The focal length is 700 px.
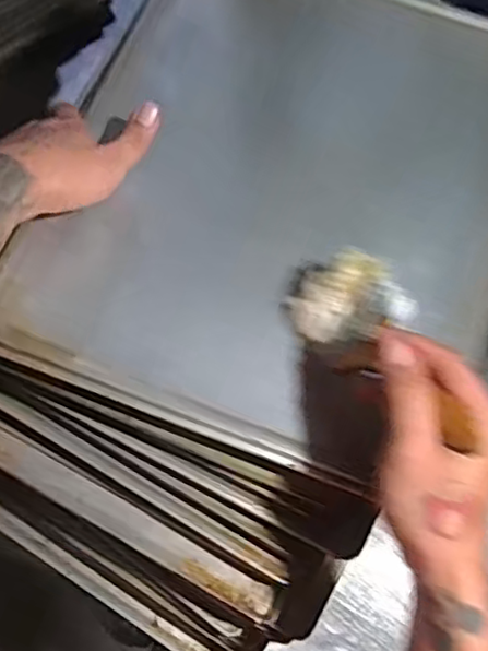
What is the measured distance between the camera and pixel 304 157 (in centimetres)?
59.8

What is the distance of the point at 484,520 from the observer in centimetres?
39.7

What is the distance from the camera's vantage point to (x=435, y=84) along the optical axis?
636 mm

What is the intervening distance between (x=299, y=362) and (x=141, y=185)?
187 mm

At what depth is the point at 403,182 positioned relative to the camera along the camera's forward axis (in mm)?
597

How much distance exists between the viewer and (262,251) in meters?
0.55

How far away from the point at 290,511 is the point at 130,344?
0.543 ft

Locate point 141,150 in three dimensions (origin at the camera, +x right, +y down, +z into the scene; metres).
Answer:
(-0.079, -0.124, 0.542)

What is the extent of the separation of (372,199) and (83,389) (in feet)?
0.89

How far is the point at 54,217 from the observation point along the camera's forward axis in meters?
0.52

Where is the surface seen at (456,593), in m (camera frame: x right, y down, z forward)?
(0.114, 0.146, 0.376)

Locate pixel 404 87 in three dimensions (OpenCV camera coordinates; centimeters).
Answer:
(12.3, -18.2, 63.1)

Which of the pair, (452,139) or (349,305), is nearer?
(349,305)

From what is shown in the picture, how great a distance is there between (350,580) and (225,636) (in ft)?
0.78

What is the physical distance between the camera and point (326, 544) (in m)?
0.49

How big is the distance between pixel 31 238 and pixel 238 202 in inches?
6.39

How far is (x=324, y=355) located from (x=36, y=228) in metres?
0.23

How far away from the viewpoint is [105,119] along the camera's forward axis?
1.922 feet

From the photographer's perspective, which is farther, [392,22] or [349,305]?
[392,22]

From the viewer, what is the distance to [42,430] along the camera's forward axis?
526 millimetres
